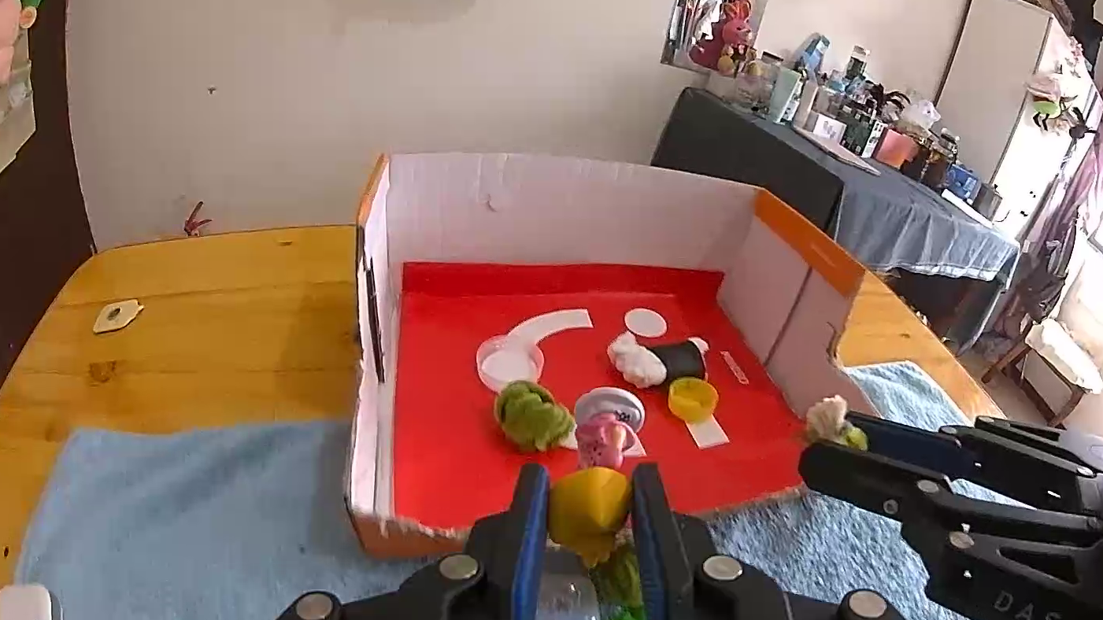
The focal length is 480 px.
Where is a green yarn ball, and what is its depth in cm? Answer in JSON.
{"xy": [531, 413], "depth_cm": 24.4}
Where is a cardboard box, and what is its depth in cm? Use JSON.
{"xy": [557, 186], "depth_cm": 31.9}
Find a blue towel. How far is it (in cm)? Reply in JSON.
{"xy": [194, 517], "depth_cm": 17.3}
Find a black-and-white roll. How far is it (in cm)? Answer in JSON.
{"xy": [660, 359], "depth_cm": 30.8}
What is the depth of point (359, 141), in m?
1.075
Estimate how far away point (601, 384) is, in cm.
30.5
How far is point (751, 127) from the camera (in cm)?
101.3
